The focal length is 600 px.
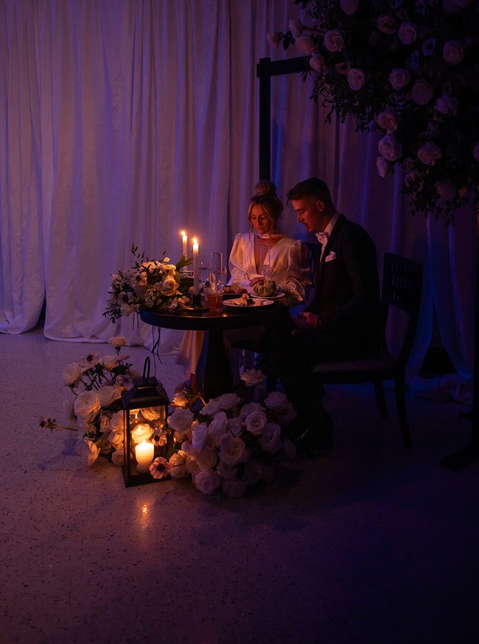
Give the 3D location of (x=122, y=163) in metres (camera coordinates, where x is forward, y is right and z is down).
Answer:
(4.92, -0.95, -1.29)

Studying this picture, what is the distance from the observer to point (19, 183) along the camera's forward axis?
17.7 feet

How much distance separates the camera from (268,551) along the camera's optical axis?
2070 mm

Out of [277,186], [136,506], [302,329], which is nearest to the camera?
[136,506]

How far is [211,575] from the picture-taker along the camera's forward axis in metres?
1.94

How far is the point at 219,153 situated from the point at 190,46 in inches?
34.2

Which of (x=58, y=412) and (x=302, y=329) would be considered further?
(x=58, y=412)

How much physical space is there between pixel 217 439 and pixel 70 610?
88cm

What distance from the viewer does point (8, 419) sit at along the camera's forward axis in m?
3.27

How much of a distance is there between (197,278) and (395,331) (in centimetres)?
170

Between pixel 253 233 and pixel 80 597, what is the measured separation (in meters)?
2.42

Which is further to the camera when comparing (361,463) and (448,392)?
(448,392)

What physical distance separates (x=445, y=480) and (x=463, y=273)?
1534mm

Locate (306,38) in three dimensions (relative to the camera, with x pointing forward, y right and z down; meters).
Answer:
(2.27, 0.25, -1.06)

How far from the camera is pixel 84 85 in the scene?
497 centimetres

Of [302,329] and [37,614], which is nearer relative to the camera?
[37,614]

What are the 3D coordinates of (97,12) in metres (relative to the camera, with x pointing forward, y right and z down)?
(4.86, -1.14, -2.49)

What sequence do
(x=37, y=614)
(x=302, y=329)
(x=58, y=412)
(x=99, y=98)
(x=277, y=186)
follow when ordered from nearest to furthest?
1. (x=37, y=614)
2. (x=302, y=329)
3. (x=58, y=412)
4. (x=277, y=186)
5. (x=99, y=98)

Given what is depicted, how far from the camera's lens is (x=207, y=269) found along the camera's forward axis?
113 inches

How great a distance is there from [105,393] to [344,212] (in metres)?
2.10

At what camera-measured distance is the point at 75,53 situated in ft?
16.4

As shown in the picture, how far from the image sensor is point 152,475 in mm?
2527

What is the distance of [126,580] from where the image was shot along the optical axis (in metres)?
1.91
